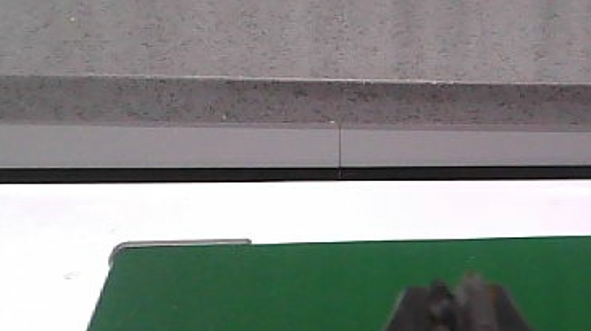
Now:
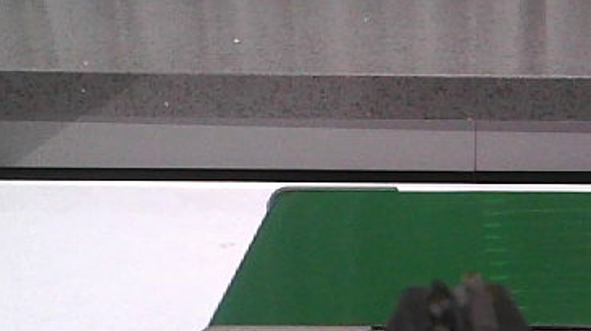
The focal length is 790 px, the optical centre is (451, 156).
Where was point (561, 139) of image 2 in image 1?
[426, 139]
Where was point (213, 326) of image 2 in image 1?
out of view
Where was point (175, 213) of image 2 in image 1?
[11, 231]
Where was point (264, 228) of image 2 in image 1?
[102, 305]
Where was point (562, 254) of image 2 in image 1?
hidden
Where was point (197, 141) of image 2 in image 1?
[33, 142]
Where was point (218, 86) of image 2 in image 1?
[53, 88]
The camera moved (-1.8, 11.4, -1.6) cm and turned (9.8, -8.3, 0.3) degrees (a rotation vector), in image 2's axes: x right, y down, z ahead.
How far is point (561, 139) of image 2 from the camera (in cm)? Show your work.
Same point in image 1: (426, 139)
Lens distortion: small
Without the rotation = (426, 139) rotated by (-9.8, 8.3, -0.3) degrees = (542, 275)
Parallax in y = 275 − 139 = 136 px
Pixels from centre = 275 − 156 = 119 px
Depth = (focal length × move down − pixels from centre × move ahead) ÷ parallax = (790 × 11.4 − 119 × (-1.6)) ÷ 136 = (9006 − (-190.4)) ÷ 136 = 9196.4 ÷ 136 = 67.6 cm
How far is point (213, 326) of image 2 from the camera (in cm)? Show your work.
Same point in image 1: out of view, so can't triangulate
Depth by eye ≈ 35.1 cm
